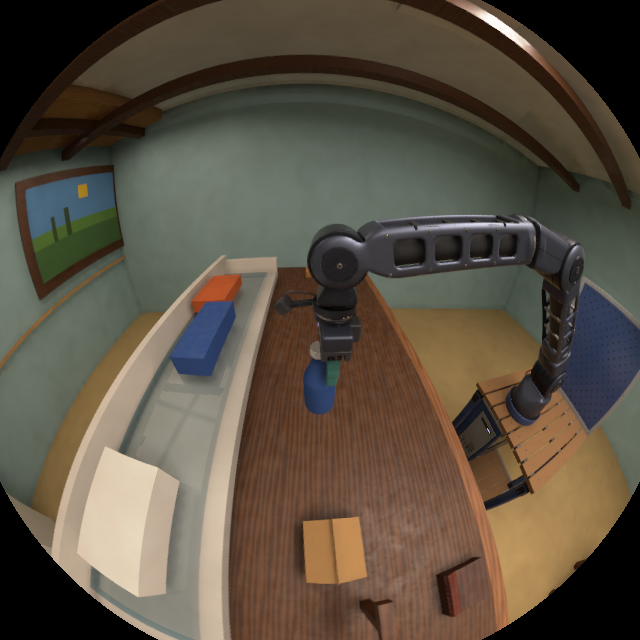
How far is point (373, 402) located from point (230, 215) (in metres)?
2.326

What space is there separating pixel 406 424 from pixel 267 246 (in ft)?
7.404

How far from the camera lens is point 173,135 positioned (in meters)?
1.404

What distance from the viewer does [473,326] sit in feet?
8.480

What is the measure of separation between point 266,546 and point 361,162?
2.801 m

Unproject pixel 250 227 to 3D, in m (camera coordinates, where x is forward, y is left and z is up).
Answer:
(2.193, 0.781, 1.040)

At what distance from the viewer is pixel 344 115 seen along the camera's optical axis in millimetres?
1529

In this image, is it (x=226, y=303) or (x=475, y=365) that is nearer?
(x=226, y=303)

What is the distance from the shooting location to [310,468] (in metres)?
0.552

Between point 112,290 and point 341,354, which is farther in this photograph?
point 112,290

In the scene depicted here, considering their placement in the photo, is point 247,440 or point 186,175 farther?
point 186,175

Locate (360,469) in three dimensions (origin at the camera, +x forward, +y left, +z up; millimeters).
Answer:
(548, -125, -461)

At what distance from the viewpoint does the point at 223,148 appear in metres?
1.636

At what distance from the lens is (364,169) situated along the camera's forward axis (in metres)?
1.897

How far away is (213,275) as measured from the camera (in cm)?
135.4

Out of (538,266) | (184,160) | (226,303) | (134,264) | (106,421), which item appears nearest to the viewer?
(538,266)

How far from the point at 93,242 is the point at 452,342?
4.561 metres

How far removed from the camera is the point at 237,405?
658 mm

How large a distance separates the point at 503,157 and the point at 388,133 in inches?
72.81

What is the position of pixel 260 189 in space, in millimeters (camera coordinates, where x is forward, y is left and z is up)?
(1963, 637, 1396)

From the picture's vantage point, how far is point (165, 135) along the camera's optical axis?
1.374 metres

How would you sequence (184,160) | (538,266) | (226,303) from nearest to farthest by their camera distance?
(538,266) < (226,303) < (184,160)

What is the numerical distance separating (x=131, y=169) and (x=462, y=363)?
463.7cm
